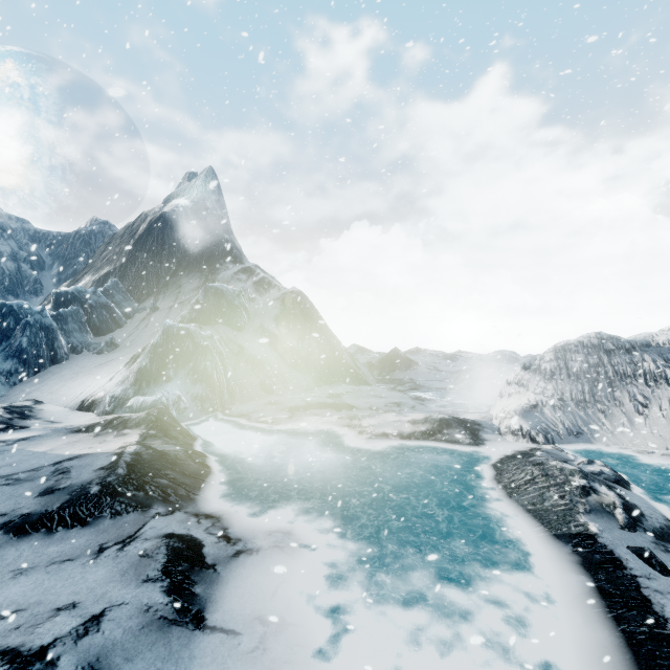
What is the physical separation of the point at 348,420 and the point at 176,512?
11.3 m

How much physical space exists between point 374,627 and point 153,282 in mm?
44296

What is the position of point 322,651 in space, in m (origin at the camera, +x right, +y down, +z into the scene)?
(-0.18, 4.75, 5.02)

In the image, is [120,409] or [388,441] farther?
[120,409]

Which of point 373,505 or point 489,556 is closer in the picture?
point 489,556

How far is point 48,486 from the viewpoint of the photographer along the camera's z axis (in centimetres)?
909

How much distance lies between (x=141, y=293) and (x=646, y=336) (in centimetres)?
4656

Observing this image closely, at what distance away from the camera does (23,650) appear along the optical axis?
14.5 ft

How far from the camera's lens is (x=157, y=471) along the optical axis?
10.1 metres

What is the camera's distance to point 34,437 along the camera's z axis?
14062 millimetres

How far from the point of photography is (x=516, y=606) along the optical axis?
5.98 metres

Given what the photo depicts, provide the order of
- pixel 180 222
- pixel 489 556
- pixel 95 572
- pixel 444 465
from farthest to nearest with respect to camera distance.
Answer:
pixel 180 222
pixel 444 465
pixel 489 556
pixel 95 572

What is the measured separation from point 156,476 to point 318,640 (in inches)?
264

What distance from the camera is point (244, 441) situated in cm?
1630

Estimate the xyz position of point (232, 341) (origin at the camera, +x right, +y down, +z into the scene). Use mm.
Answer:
(-9079, 605, 29797)

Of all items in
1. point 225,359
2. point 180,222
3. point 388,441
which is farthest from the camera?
point 180,222

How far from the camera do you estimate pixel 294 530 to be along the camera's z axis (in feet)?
26.5

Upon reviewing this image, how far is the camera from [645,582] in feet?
19.7

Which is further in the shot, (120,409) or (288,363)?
(288,363)

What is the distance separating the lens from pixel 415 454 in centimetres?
1418

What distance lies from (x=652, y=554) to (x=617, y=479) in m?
4.50

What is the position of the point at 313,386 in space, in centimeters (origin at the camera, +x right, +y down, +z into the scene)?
(-193, 465, 3008)

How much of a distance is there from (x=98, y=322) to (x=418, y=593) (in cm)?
3696
